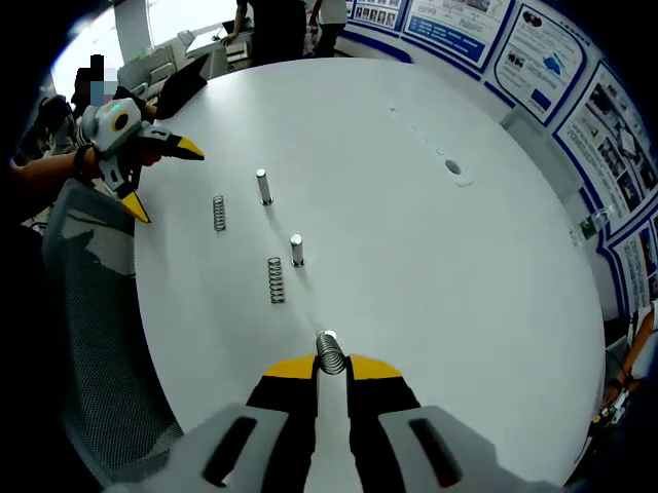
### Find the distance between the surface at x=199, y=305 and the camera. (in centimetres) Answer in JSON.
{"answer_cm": 22.3}

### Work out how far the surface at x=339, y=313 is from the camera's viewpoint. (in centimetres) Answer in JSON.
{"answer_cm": 24.0}

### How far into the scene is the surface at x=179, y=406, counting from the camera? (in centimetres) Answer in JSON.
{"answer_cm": 16.7}

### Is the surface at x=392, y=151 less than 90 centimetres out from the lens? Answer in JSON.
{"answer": true}

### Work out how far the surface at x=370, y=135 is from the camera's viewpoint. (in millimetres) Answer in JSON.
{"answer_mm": 375}

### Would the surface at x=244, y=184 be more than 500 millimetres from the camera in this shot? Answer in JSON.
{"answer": false}

